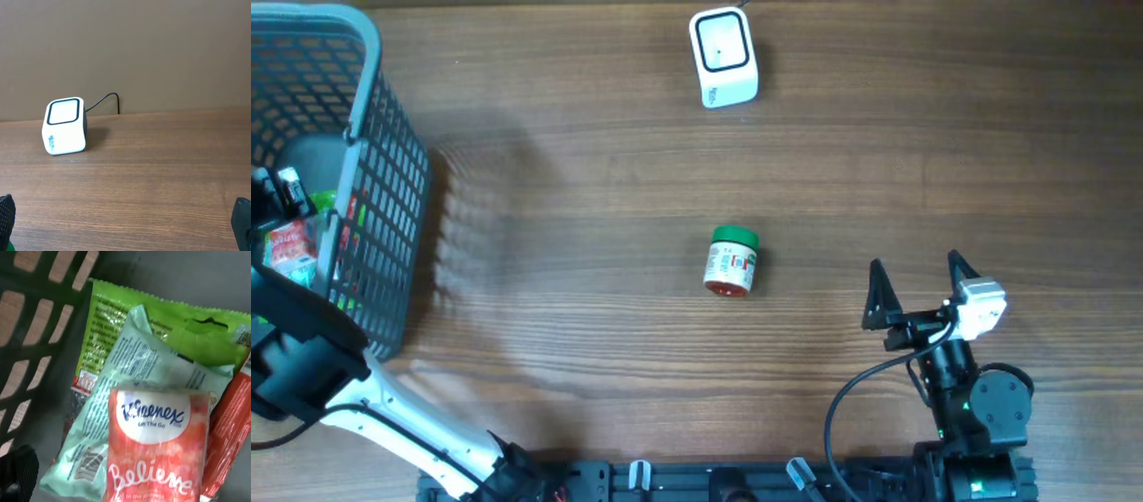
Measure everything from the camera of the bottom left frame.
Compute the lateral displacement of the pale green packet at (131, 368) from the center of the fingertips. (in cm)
left by 1.2 cm
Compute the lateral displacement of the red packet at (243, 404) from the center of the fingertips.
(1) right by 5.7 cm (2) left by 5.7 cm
(1)
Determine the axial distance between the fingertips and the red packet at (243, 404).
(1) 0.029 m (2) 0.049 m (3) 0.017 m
(2)
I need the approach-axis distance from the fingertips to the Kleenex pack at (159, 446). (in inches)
0.4 in
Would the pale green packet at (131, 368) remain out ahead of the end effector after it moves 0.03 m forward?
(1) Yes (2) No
(1)
